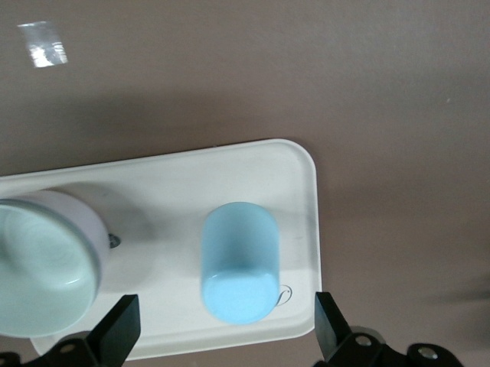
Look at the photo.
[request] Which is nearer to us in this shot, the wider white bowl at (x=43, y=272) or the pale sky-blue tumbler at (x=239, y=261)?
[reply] pale sky-blue tumbler
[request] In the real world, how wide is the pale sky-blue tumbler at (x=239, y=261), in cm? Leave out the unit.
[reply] 5.7
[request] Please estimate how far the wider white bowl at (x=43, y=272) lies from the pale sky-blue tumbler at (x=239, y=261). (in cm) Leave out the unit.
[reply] 20.1
